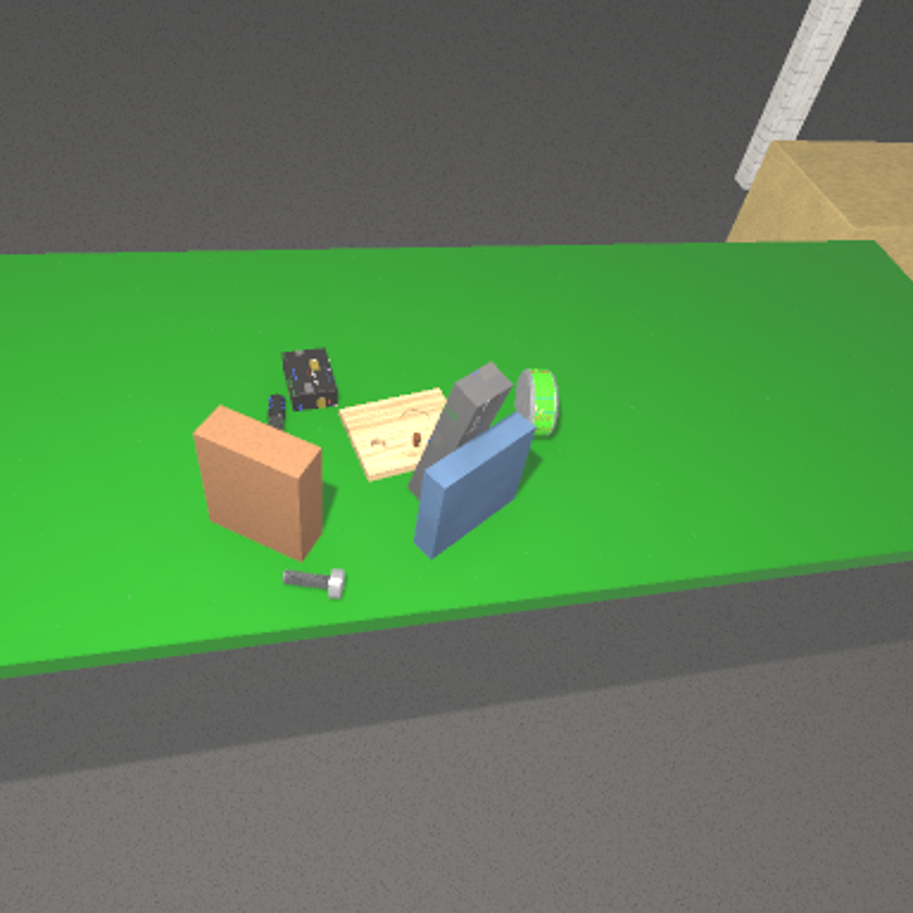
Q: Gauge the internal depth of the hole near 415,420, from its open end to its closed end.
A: 0.3 centimetres
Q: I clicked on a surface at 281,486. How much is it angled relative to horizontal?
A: 89°
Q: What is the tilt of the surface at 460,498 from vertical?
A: 0°
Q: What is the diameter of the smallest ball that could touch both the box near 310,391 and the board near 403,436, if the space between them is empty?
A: 1.7 centimetres
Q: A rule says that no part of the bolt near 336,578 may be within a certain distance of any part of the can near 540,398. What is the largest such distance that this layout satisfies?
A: 29.7 centimetres
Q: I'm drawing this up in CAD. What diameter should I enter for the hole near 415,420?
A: 3.9 centimetres
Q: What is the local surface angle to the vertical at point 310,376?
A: 90°
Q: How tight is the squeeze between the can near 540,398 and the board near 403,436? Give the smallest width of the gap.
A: 6.9 centimetres
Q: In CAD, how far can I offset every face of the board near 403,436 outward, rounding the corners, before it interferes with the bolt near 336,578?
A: 13.8 centimetres
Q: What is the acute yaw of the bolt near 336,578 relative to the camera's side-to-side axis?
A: 5°
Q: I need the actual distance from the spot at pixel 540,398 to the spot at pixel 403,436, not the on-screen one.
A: 17.6 centimetres
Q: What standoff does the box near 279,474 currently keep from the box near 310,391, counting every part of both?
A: 14.4 centimetres
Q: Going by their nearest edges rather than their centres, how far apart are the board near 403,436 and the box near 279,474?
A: 9.1 centimetres
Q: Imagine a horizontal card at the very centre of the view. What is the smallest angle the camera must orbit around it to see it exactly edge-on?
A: 49°
